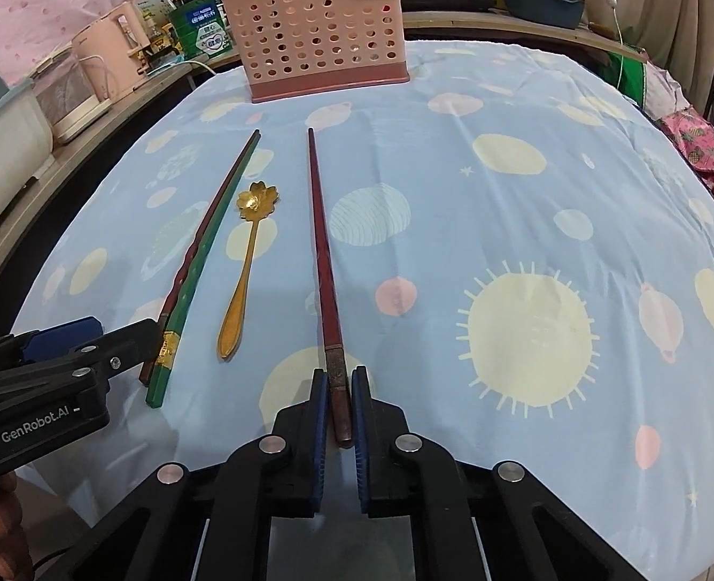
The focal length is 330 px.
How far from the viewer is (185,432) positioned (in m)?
0.12

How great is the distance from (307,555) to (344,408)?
58 mm

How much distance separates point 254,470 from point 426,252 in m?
0.12

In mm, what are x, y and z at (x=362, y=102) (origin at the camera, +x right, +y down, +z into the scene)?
(6, -174, 274)

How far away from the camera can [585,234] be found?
150mm

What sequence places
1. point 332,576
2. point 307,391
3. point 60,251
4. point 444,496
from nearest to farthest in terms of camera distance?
point 444,496 → point 332,576 → point 307,391 → point 60,251

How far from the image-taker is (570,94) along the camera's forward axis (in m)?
0.26

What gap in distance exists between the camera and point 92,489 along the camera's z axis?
10.4 cm

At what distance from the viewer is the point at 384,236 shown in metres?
0.17

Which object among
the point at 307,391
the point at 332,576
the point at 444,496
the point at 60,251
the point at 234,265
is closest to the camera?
the point at 444,496

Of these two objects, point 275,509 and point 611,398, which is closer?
point 275,509

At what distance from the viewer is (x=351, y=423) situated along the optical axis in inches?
4.38

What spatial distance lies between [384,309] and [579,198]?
144 mm

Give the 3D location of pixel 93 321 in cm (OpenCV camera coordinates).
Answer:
(-16.5, 1.8, 15.8)

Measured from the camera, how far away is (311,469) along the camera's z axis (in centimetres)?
6.8

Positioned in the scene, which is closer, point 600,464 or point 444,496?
point 444,496

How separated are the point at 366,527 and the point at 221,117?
39.3cm

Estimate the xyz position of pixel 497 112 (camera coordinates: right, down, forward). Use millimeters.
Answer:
(120, -151, 234)

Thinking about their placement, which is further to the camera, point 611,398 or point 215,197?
point 215,197

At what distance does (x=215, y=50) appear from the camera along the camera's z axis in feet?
2.03

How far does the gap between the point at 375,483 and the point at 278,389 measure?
0.07 m

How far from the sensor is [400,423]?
0.283 feet

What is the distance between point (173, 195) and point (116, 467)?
0.699ft
